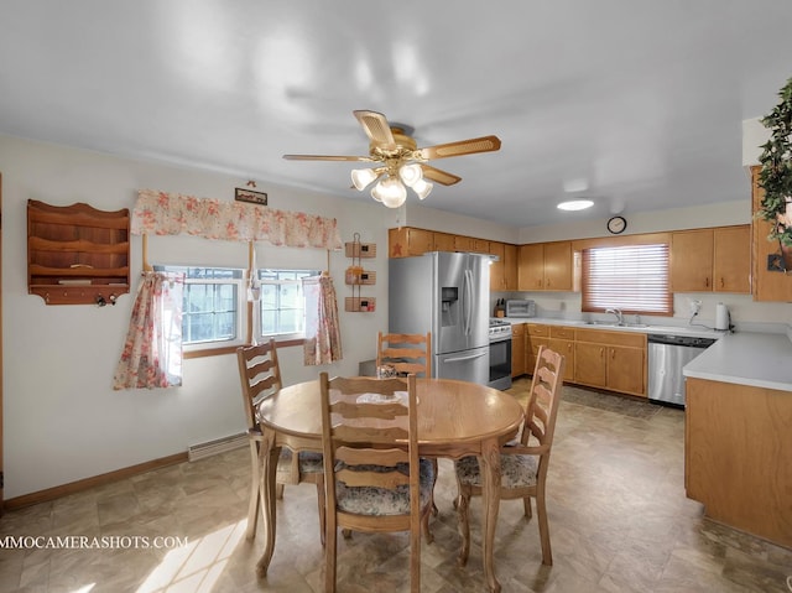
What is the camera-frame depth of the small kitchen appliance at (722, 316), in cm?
411.3
